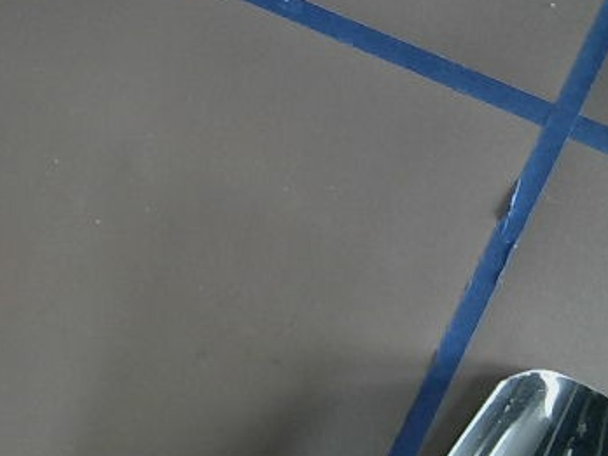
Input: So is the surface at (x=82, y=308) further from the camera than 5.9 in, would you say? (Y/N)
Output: Y.
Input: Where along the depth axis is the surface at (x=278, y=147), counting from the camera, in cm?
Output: 33.9 cm, roughly.
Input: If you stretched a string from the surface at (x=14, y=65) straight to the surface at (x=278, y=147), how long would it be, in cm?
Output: Around 12.3 cm, point to point.
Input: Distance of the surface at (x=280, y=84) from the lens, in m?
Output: It's roughly 0.341 m from the lens.
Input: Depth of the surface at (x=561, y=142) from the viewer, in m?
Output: Roughly 0.331 m from the viewpoint.
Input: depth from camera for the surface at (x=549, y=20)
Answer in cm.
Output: Looks like 33.5 cm.
